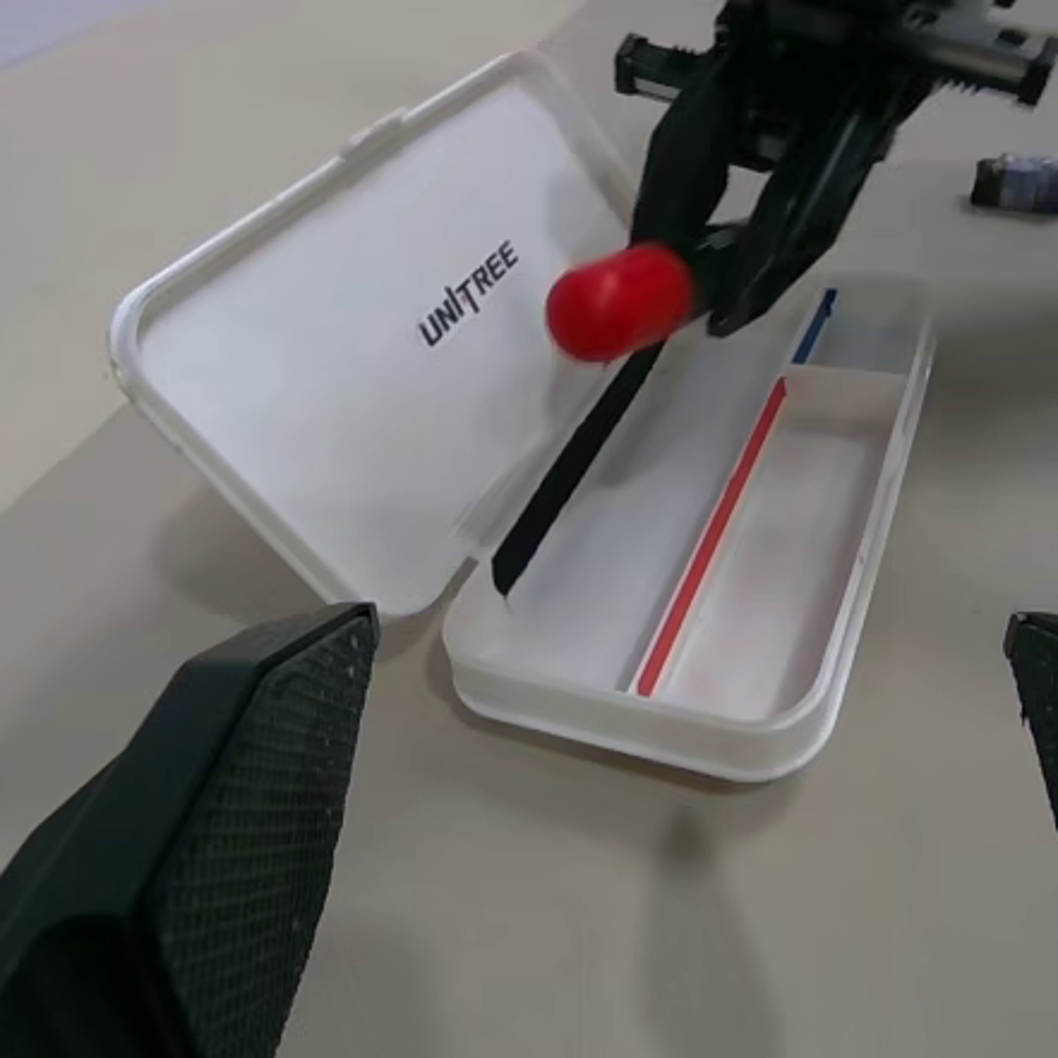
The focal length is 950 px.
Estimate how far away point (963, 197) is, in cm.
38.6
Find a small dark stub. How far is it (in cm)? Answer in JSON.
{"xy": [1025, 183], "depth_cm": 36.3}
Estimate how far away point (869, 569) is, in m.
0.227
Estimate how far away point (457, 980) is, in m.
0.169
